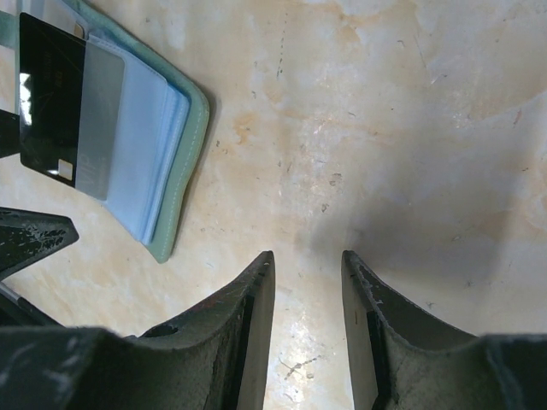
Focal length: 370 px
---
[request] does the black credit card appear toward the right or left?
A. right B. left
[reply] B. left
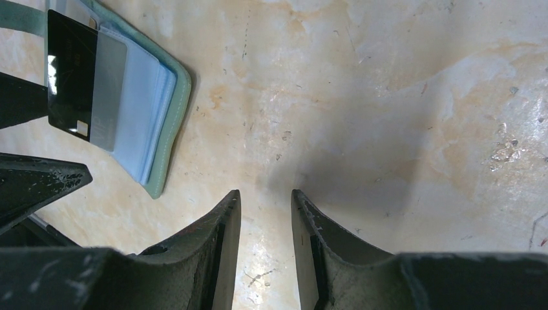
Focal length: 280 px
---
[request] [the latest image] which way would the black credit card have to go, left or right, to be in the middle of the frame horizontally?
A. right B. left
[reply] A. right
